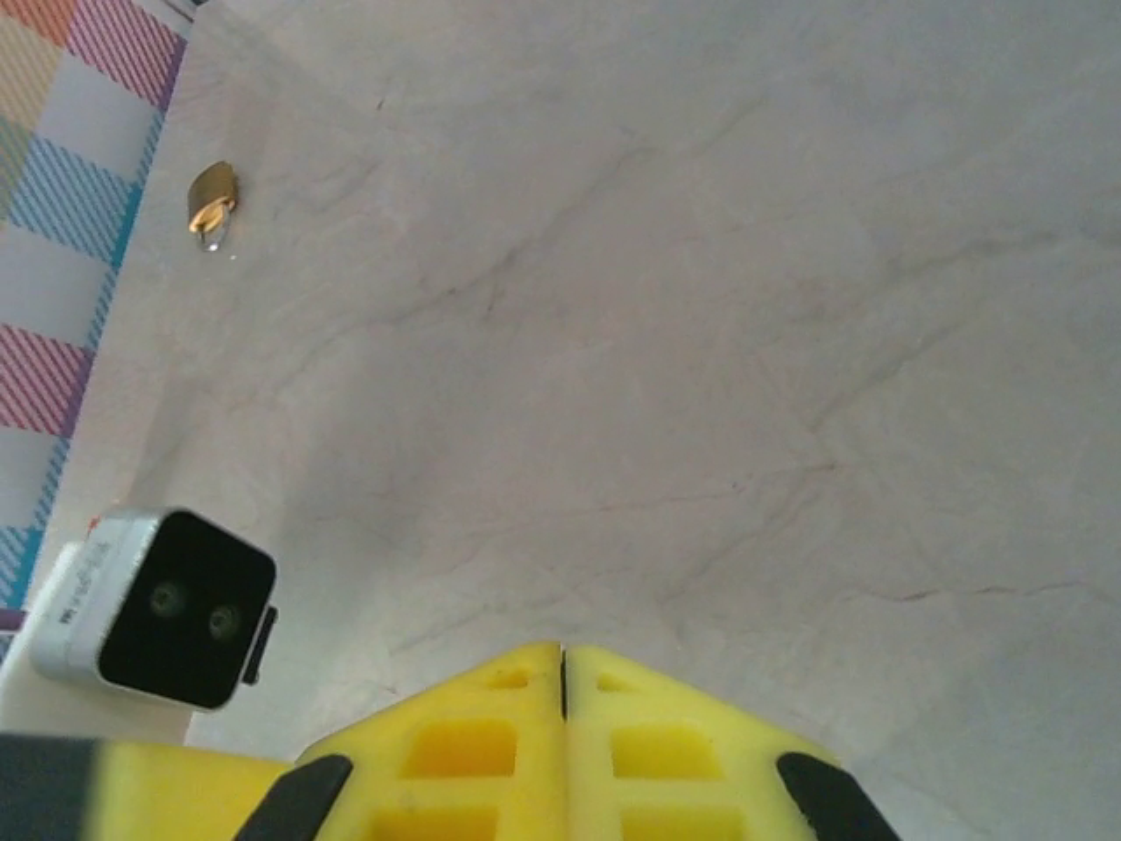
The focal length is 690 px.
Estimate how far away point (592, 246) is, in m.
0.348
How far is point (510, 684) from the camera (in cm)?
8.0
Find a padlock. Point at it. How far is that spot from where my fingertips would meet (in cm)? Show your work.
Where the fingertips would meet: pixel (563, 682), depth ~ 9.3 cm
Padlock: pixel (212, 197), depth ~ 53.5 cm
Ahead = object depth - fingertip depth = 53.5 - 9.3 = 44.2 cm
Right of the fingertips ~ -26.7 cm
Down from the fingertips ~ -21.2 cm
Distance = sqrt(ahead**2 + right**2 + down**2) = sqrt(44.2**2 + (-26.7)**2 + (-21.2)**2) = 55.8 cm
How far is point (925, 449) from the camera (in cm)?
24.7
